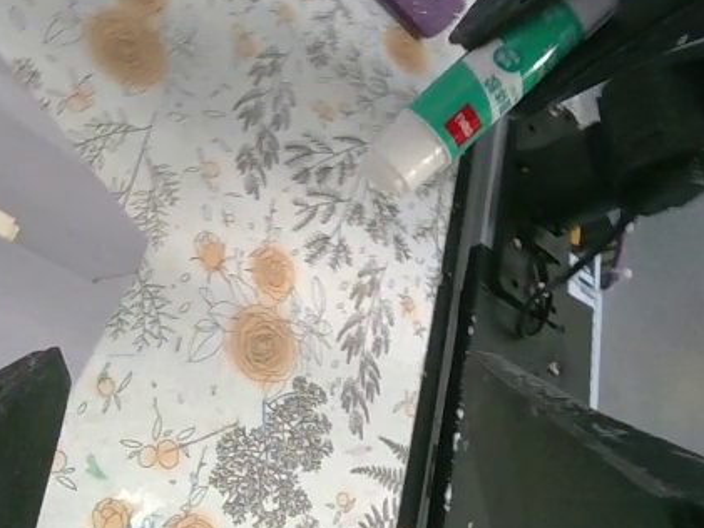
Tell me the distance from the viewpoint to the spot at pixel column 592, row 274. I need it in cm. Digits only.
58.0

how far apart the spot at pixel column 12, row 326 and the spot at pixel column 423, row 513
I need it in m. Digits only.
0.255

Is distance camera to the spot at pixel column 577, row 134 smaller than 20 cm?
No

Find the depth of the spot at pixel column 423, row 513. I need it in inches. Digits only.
16.6

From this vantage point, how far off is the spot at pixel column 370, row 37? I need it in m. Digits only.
0.502

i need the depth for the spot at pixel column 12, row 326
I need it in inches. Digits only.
11.4

